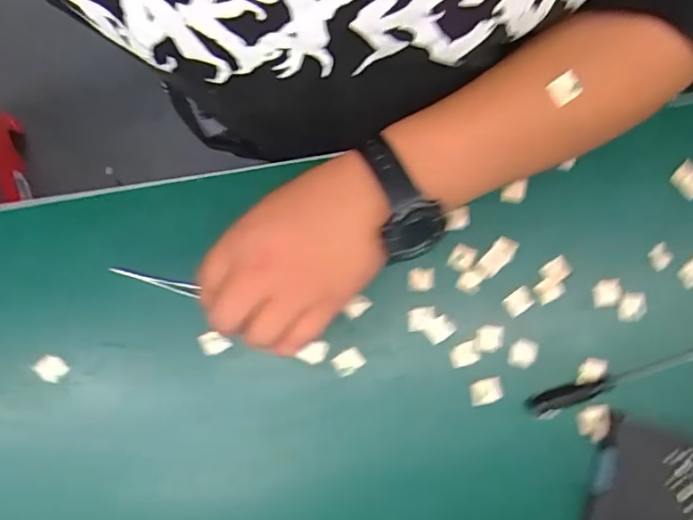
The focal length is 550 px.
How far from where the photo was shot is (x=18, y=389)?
1.325 feet

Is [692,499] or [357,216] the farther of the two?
[692,499]

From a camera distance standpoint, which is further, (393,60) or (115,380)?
(115,380)

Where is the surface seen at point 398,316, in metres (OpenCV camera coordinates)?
(0.039, 0.042, 0.405)

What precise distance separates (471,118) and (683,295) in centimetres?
21.8

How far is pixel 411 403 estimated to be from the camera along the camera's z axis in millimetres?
400

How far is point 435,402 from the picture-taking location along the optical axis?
1.301 ft

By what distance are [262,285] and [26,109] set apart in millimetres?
861

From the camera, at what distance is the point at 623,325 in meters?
0.405

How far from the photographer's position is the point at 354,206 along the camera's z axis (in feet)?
1.078

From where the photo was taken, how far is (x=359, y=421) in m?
0.409

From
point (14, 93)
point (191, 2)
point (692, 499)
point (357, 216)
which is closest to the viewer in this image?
point (191, 2)

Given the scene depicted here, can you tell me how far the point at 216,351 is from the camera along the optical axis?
40.2cm

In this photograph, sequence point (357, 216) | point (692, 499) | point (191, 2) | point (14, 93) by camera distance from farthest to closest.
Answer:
point (14, 93), point (692, 499), point (357, 216), point (191, 2)

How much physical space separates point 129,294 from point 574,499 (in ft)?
1.137

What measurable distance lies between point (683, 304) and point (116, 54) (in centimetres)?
97.4

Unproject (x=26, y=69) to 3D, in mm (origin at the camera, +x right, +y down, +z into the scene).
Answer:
(-559, -332, 955)

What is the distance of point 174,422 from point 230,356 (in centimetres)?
6.5

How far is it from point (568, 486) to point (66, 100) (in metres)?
0.995

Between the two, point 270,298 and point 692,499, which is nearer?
point 270,298

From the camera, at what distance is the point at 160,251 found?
411 millimetres

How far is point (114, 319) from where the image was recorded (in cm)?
40.4

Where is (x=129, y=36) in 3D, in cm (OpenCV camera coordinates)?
(-12.8, -13.2, 32.2)
